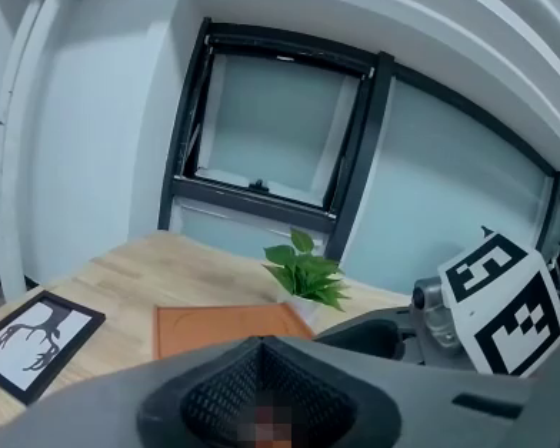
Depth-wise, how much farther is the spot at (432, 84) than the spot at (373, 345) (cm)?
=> 77
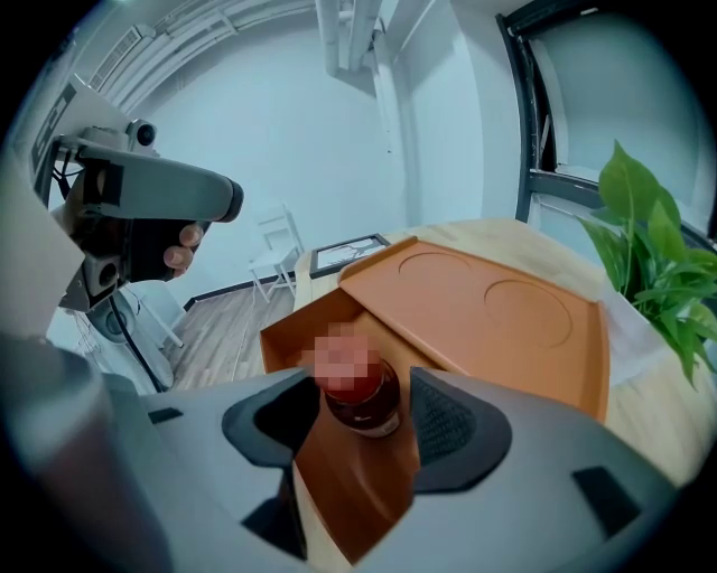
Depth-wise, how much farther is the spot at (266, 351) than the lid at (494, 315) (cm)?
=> 4
